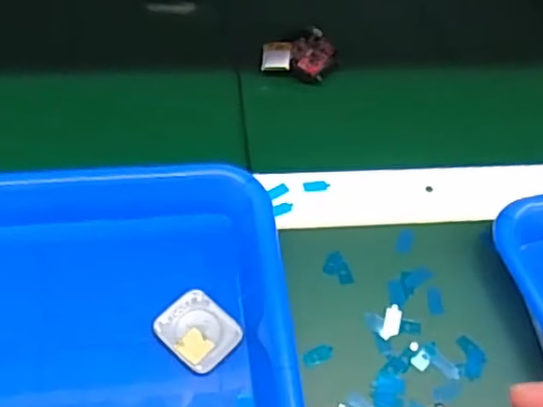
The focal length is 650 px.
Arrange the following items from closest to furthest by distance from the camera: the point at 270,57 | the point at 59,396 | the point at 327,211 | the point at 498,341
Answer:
the point at 59,396 < the point at 498,341 < the point at 327,211 < the point at 270,57

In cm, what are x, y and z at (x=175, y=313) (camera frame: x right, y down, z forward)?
(-4.9, 5.7, 33.8)

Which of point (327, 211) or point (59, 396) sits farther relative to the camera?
point (327, 211)

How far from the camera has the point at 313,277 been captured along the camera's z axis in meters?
0.367

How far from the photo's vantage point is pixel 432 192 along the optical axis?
0.409 meters

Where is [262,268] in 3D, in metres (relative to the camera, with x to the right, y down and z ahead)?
(-0.005, 0.033, 0.336)

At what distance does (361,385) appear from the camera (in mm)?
333

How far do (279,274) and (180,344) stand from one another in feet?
0.200

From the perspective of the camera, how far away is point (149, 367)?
13.00 inches

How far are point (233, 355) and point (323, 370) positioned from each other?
0.047 metres

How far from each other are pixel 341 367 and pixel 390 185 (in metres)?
0.127

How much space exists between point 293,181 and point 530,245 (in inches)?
5.67

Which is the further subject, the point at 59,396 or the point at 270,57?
the point at 270,57

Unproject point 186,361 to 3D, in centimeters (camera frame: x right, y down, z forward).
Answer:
(-4.2, 7.8, 32.2)

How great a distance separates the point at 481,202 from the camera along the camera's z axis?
401 mm

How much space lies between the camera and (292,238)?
1.248ft

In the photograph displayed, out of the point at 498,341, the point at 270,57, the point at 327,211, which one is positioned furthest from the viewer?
the point at 270,57

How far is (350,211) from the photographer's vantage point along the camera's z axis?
397mm

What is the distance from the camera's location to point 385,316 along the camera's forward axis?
0.356 m

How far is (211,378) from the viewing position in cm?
32.6

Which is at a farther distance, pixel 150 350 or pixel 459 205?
pixel 459 205

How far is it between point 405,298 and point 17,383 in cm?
20.5

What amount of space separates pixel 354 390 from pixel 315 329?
3.8cm
